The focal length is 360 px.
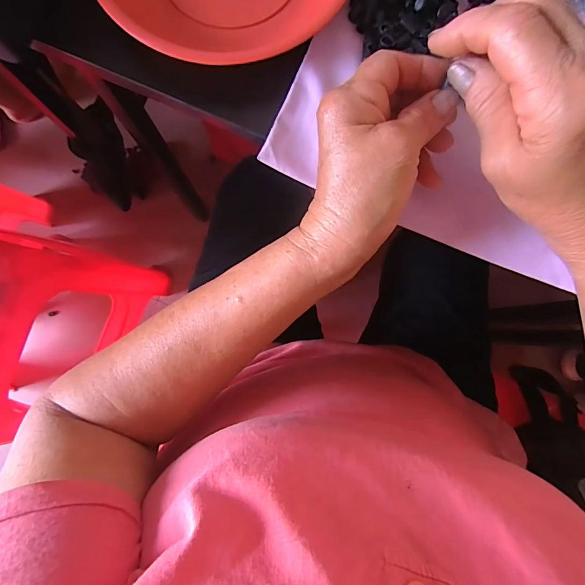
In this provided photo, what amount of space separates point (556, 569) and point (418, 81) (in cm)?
26.3

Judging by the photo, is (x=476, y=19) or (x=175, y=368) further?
(x=175, y=368)

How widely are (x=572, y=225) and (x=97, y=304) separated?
115.4 centimetres

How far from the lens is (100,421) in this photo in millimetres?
237

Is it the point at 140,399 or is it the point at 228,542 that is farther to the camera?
the point at 140,399

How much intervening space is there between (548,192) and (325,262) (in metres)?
0.117

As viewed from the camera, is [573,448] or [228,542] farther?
[573,448]

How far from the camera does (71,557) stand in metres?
0.160

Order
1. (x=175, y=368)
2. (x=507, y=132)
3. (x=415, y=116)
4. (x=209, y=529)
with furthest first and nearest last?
(x=175, y=368), (x=415, y=116), (x=507, y=132), (x=209, y=529)

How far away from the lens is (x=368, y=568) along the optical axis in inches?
6.41

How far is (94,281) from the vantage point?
0.722m

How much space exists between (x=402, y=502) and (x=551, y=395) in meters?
0.498

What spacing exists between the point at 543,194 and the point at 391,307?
0.315m

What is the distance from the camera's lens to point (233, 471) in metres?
0.183

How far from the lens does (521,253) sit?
0.855ft

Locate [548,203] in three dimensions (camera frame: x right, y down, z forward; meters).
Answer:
(0.132, -0.045, 0.184)

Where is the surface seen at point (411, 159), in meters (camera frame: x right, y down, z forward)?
(0.063, -0.070, 0.193)

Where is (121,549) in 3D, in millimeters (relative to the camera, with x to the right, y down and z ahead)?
(-82, 124, 175)

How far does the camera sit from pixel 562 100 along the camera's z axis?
15.0 centimetres

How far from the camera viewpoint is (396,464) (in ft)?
0.655

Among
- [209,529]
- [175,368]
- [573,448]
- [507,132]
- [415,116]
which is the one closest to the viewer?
[209,529]

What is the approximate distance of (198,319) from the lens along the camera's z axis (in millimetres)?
233

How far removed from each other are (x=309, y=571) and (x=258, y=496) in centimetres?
3.8
